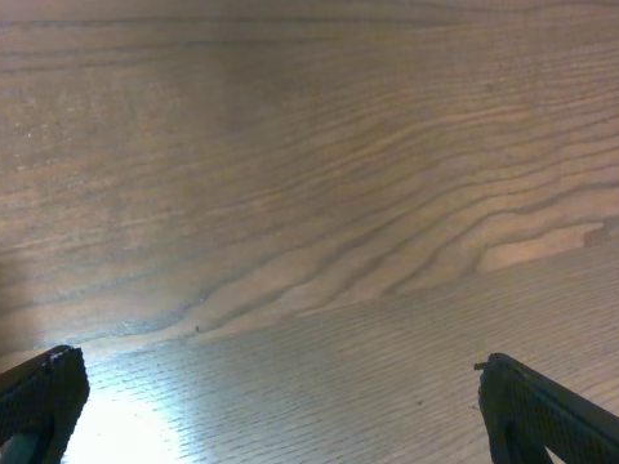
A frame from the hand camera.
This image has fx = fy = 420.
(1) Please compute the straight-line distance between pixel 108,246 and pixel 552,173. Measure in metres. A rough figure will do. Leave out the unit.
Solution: 0.35
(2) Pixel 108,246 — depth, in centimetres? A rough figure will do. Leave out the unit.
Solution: 26
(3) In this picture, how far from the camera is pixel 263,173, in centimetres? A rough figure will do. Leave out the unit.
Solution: 29
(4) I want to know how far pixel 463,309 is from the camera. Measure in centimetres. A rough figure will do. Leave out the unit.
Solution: 33
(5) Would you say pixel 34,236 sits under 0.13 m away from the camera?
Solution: no
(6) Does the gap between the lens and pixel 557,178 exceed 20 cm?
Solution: yes
